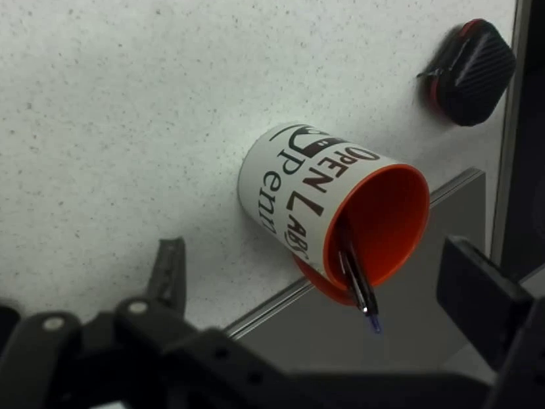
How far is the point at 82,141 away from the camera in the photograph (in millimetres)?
272

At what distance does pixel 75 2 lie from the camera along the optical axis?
242 mm

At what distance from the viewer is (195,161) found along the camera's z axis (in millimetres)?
321

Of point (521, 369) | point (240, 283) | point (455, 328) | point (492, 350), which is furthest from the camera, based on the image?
point (455, 328)

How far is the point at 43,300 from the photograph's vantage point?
29.5 centimetres

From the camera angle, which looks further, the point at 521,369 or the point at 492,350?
the point at 492,350

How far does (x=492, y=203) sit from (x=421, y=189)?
11.01 inches

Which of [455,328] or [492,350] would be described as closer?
[492,350]

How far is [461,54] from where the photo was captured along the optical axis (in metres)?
0.395

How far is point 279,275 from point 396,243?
4.58 inches

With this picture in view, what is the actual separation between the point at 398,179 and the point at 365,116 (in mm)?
98

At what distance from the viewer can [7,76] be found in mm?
237

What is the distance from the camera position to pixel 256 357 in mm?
93

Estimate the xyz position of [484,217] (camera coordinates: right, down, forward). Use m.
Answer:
(0.210, 0.013, 0.512)

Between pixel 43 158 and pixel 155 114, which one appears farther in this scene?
pixel 155 114

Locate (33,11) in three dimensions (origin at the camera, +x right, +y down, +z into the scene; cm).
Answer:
(-12.1, -9.9, 23.3)

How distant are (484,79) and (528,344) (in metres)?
0.355

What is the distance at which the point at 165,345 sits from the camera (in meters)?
0.096

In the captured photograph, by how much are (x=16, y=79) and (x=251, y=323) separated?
9.89 inches

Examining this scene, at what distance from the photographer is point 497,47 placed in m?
0.405

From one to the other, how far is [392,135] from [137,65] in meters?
0.232

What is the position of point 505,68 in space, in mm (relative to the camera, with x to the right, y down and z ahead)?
(189, -112, 420)

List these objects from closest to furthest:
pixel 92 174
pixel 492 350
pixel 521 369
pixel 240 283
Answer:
pixel 521 369 < pixel 492 350 < pixel 92 174 < pixel 240 283
